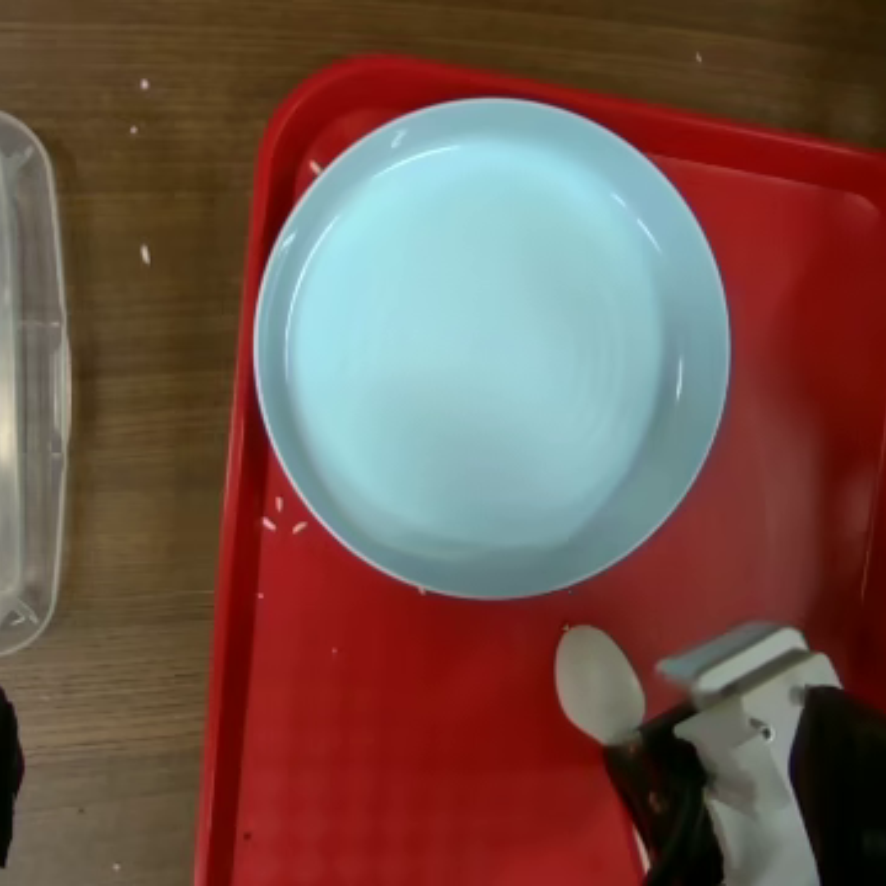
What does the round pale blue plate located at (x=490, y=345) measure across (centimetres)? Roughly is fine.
19
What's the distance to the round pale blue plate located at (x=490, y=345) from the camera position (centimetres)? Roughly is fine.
32
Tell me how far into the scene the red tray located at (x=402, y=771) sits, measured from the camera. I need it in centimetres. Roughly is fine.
32
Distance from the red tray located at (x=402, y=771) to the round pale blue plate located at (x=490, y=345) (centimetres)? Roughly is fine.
18
